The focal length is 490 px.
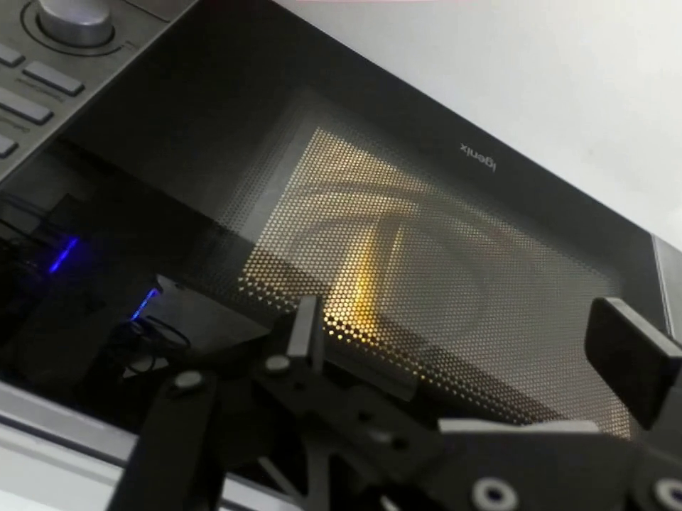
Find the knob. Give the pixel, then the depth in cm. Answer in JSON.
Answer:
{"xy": [77, 20], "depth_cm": 22.8}

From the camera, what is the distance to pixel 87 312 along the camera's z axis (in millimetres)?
172

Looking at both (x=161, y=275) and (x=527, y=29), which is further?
(x=527, y=29)

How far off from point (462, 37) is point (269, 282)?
18.7 cm

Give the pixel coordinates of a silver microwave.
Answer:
[492,206]

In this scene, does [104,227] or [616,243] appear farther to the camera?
[616,243]

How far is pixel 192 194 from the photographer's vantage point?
0.687ft

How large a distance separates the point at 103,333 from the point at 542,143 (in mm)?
277

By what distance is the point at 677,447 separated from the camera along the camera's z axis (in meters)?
0.079

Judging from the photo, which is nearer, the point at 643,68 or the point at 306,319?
the point at 306,319

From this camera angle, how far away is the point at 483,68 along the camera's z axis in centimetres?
28.9

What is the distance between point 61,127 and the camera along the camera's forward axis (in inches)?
8.04

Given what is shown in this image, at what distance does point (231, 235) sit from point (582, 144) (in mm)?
234

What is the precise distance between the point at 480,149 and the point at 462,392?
16.4cm

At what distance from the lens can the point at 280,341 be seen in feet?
0.413

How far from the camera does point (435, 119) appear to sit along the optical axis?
0.304 m

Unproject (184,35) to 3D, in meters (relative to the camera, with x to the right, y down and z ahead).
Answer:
(-0.081, -0.114, 0.256)

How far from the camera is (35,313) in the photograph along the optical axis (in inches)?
6.54

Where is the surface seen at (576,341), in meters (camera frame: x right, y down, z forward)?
(0.125, 0.046, 0.255)
